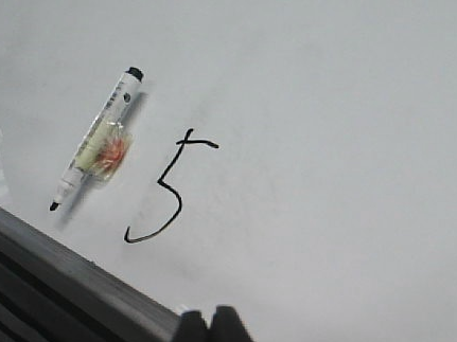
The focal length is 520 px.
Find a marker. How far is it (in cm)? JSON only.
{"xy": [124, 94], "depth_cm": 42.2}
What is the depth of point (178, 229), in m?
0.36
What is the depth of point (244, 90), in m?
0.38
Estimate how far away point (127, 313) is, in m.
0.35
